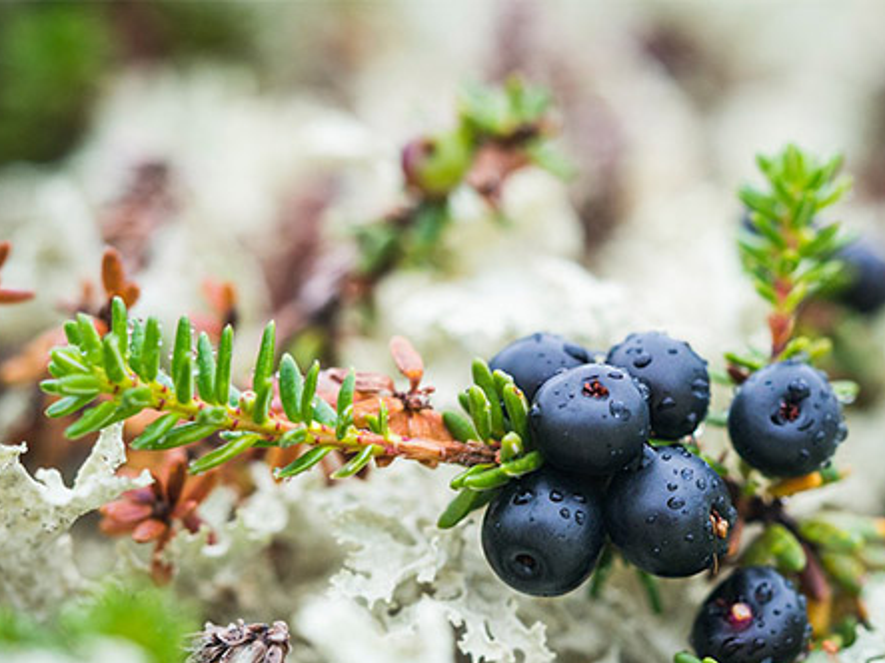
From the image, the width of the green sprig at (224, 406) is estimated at 0.009 m.
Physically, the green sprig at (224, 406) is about 0.031 m in length.
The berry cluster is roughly 0.017 m across.
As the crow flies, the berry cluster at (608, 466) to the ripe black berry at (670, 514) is 0.005 m.
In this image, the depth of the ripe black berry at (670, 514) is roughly 0.103 m.
